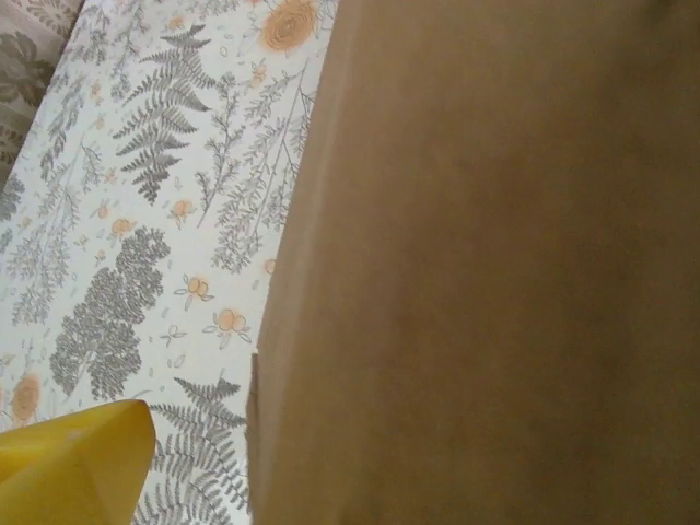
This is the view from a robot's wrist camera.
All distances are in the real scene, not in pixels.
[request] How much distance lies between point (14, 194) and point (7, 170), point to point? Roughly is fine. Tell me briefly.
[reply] Looks like 4 cm.
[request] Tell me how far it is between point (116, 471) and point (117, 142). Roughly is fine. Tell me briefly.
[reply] Best guess: 34 cm.
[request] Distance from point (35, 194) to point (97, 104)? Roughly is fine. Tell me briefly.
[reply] Close to 10 cm.
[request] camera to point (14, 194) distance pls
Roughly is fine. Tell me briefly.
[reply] It's about 39 cm away.
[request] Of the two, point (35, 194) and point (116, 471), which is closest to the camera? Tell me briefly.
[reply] Point (116, 471) is closer to the camera.
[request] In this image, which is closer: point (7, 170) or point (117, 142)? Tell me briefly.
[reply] Point (117, 142), I think.
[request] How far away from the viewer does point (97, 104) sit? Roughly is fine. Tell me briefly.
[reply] It's about 37 cm away.
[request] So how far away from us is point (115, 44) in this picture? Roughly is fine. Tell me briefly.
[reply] Somewhere near 39 cm.
